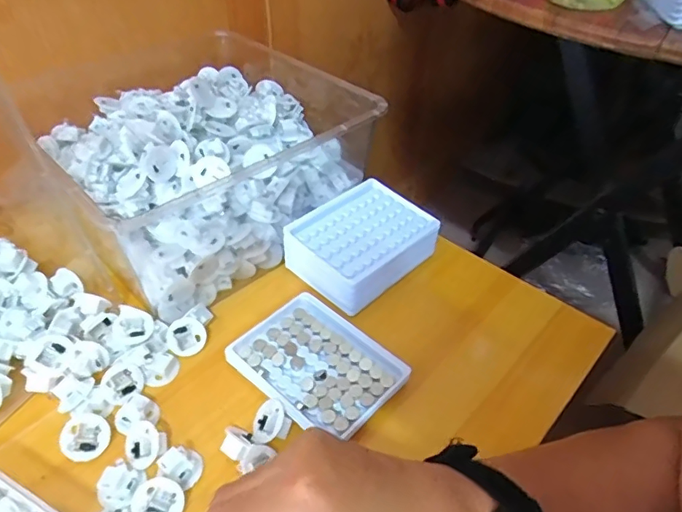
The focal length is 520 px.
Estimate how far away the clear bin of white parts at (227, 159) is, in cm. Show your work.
Edge pixels: (99, 254), (382, 97)
Actual size ≈ 35.6 cm
Apparent size = √((382 − 99)² + (254 − 97)²) = 324 px
Depth = focal length × actual size ÷ apparent size = 520 × 35.6 ÷ 324 = 57.1 cm
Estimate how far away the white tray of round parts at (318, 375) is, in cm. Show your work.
Edge pixels: (265, 318), (374, 414)
Actual size ≈ 12.1 cm
Apparent size = √((374 − 265)² + (414 − 318)²) = 145 px
Depth = focal length × actual size ÷ apparent size = 520 × 12.1 ÷ 145 = 43.4 cm
